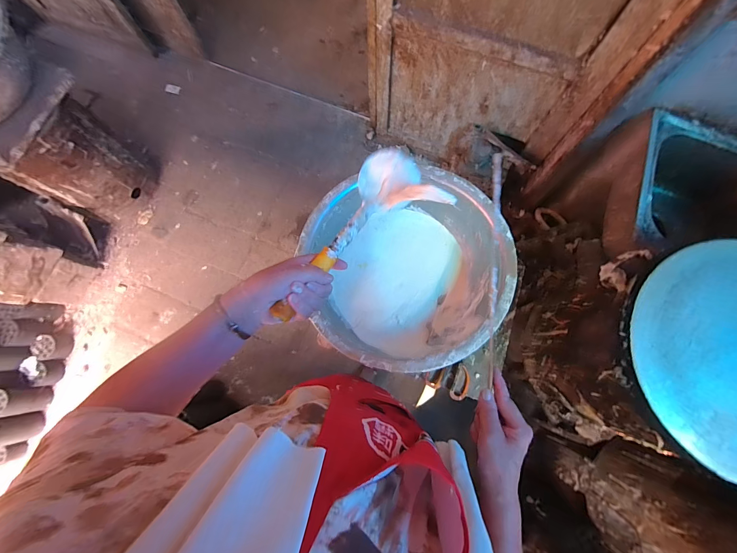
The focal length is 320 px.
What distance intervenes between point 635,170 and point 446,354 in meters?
0.72

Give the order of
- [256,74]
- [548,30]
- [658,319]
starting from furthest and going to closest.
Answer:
1. [256,74]
2. [548,30]
3. [658,319]

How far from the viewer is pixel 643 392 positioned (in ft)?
1.65

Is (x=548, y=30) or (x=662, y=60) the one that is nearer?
(x=662, y=60)

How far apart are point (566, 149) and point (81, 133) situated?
1.72 meters

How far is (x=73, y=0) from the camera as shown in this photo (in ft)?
5.87

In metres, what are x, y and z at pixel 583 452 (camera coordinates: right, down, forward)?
(0.677, 0.553, 0.996)

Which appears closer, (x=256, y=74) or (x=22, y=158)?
(x=22, y=158)

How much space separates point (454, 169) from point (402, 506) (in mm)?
1345

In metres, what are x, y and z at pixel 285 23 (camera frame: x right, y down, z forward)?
(-0.475, -1.451, 1.821)

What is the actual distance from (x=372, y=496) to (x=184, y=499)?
13.2 cm

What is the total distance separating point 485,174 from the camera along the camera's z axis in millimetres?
1319

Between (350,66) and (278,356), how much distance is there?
1.54 m

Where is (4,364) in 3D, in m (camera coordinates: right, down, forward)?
(-1.449, 0.349, 1.258)

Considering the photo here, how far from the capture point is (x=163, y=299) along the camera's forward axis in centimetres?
144.9

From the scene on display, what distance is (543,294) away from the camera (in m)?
1.02

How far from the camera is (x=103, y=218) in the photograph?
147.4 cm

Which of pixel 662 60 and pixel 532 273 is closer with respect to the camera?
pixel 662 60

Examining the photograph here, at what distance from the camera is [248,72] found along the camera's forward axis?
1.76 m

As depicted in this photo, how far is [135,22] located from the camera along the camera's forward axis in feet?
5.66

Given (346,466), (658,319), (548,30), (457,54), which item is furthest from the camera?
(457,54)

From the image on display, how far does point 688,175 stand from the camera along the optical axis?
0.93 meters

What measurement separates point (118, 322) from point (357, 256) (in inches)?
50.61
